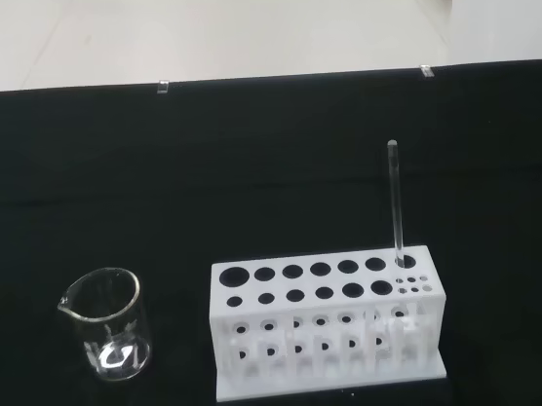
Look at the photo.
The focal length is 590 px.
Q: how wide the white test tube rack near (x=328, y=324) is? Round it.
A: Approximately 13 cm
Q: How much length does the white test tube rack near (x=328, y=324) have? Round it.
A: Approximately 23 cm
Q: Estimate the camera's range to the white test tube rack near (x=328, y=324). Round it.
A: Approximately 59 cm
